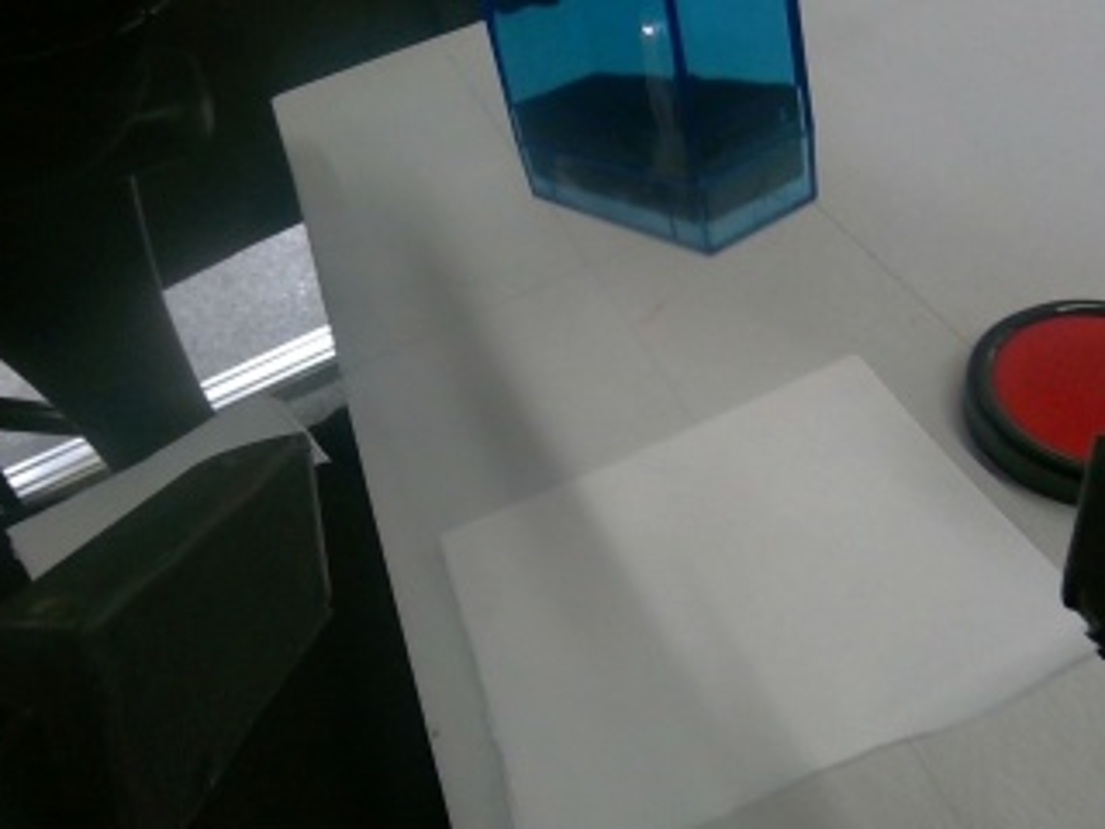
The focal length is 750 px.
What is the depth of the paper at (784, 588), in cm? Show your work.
True size ≈ 14.9 cm
Edge pixels: (487, 711), (988, 504)
Apparent size = sqrt((988 - 487)^2 + (711 - 504)^2) = 542 px
Depth = focal length * true size / apparent size = 750 * 14.9 / 542 = 20.6 cm
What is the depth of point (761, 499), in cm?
22.3
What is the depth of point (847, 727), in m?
0.181
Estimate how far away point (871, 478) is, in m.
0.221
